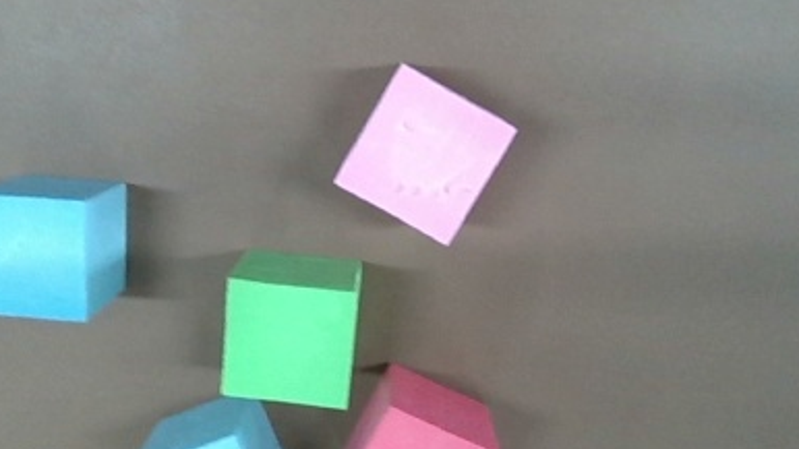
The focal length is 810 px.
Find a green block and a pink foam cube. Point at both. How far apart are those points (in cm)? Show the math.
Green block: pixel (292, 305), depth ≈ 38.2 cm
Pink foam cube: pixel (421, 162), depth ≈ 36.7 cm
Gap across the image ≈ 9.0 cm
Depth gap = 38.2 − 36.7 = 1.5 cm
Straight-line distance = √(gap across the image² + depth gap²) = √(9.0² + 1.5²) = 9.1 cm
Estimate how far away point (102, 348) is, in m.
0.454
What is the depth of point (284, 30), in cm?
41.8
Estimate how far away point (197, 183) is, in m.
0.435
